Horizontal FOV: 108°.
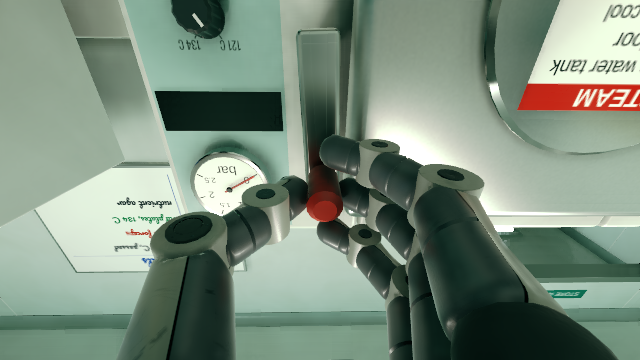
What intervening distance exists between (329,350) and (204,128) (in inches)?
53.42

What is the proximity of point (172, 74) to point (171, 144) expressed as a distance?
0.063 metres

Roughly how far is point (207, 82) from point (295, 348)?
1385mm

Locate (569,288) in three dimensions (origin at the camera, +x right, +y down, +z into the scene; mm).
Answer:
(1367, 595, 1273)

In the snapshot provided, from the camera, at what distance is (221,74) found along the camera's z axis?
19.1 cm

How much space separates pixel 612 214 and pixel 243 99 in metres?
0.352

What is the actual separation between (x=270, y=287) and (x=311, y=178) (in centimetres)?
123.5

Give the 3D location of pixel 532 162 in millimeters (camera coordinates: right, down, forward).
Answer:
(172, -14, 188)

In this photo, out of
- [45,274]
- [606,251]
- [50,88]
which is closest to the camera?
[50,88]

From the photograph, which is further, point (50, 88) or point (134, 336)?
point (50, 88)

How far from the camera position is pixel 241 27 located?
17.7 centimetres

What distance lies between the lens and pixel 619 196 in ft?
0.673

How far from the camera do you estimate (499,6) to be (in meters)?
0.133

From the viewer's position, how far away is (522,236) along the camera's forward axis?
197.8 cm

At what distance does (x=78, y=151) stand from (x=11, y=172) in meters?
0.139

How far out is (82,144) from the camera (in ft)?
1.923

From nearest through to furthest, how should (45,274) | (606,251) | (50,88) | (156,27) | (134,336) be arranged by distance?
(134,336), (156,27), (50,88), (45,274), (606,251)

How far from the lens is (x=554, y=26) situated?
13.8cm

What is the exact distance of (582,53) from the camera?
14.5 cm

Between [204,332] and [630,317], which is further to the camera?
[630,317]

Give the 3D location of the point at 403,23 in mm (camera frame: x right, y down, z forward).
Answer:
(51, -96, 143)

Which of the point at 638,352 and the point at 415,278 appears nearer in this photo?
the point at 415,278

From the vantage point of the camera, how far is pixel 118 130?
32.48 inches
